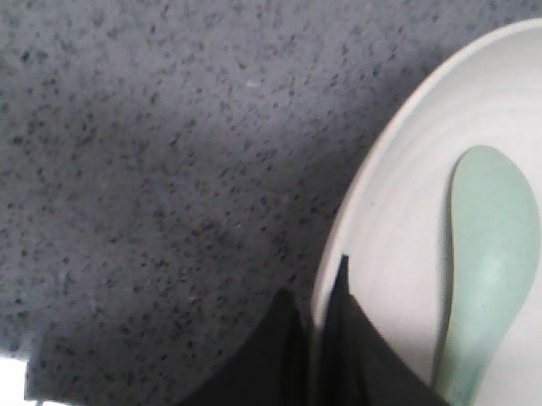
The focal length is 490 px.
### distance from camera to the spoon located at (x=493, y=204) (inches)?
About 7.4 in.

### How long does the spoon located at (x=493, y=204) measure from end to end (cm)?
About 8.6 cm.

